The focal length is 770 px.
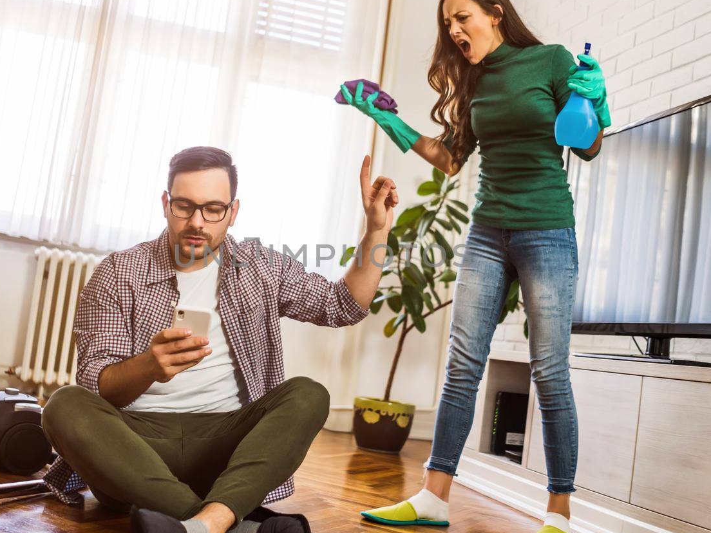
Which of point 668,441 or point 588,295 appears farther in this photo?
point 588,295

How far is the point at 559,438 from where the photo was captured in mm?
1829

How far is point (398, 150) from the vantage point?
411cm

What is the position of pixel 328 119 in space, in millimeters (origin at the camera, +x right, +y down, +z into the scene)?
(-139, -758, 3941)

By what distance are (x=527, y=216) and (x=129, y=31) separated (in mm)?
2607

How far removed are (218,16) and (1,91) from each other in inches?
43.3

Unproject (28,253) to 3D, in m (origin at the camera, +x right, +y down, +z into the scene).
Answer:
(-1.55, -0.06, 3.57)

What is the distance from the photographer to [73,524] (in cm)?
146

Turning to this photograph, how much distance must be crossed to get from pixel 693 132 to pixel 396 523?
4.36 feet

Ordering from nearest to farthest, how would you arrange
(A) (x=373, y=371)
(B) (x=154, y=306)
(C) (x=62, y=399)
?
(C) (x=62, y=399) → (B) (x=154, y=306) → (A) (x=373, y=371)

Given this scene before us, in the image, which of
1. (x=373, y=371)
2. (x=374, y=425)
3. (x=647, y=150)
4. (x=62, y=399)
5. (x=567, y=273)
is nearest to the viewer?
(x=62, y=399)

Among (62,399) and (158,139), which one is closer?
(62,399)

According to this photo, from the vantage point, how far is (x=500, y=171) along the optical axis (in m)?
1.92

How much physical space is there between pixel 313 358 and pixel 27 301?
4.60ft

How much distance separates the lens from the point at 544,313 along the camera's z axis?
6.02 feet

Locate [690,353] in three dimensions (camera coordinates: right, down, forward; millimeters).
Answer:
(1017, 263, 2396)

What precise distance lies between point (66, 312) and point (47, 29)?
1.35 metres

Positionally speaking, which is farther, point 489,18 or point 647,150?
point 647,150

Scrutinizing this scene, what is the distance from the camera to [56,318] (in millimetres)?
3439

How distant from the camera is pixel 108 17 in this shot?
366 centimetres

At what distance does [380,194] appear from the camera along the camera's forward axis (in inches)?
58.5

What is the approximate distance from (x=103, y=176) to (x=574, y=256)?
2483 millimetres

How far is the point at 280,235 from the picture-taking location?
381cm
